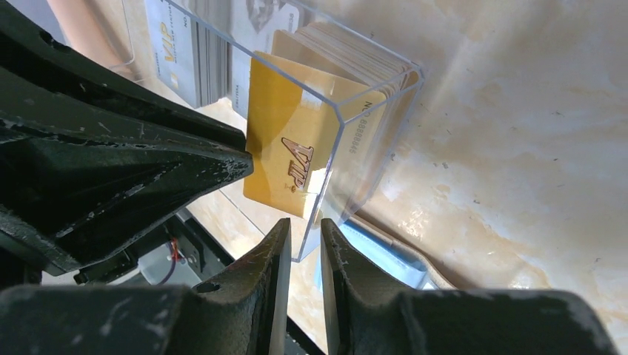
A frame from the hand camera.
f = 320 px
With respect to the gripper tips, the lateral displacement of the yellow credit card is 5mm left.
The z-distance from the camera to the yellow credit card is 139mm.
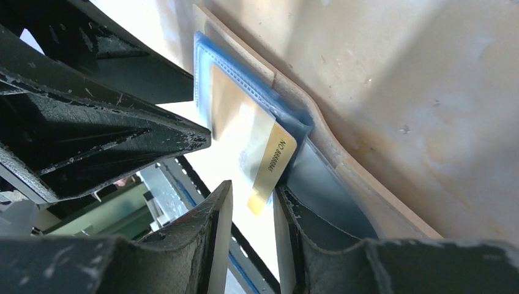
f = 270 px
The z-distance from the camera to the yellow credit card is 127mm.
